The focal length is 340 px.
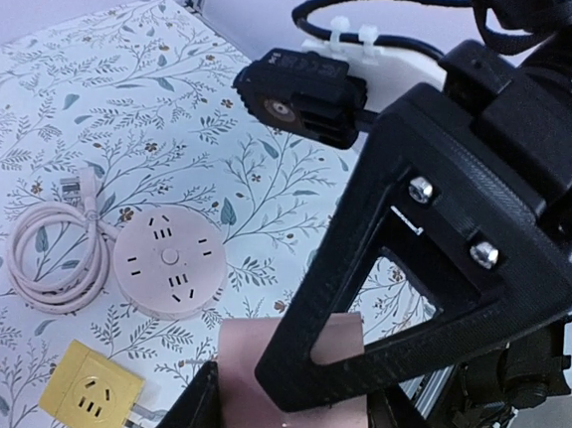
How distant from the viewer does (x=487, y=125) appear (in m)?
0.067

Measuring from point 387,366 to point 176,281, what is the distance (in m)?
0.233

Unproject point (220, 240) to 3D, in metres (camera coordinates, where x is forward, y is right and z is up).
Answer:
(0.306, -0.060, -0.025)

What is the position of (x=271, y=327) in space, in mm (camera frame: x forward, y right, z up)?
(93, -4, -32)

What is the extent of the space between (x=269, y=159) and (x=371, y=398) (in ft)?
1.159

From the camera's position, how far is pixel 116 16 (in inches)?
18.13

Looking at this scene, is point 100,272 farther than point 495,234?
Yes

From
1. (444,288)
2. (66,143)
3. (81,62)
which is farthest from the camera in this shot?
(81,62)

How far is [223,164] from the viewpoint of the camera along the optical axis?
385mm

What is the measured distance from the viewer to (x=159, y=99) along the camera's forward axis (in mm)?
400

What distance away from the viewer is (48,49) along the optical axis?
37.8cm

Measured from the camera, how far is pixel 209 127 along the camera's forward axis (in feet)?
1.329

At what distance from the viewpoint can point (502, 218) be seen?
61mm

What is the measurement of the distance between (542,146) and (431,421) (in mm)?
356

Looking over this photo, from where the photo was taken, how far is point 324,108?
0.127 metres

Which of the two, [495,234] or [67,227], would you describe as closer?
[495,234]

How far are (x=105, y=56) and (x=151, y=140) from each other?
0.596 ft

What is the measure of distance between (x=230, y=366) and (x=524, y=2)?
0.159 m

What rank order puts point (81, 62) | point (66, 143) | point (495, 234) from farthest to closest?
point (81, 62) > point (66, 143) > point (495, 234)

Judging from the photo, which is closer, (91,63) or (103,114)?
(103,114)

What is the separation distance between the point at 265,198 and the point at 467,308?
324 millimetres

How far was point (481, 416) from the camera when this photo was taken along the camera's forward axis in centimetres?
32.1

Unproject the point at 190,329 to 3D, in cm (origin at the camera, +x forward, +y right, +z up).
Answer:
(28.4, -8.5, -10.3)
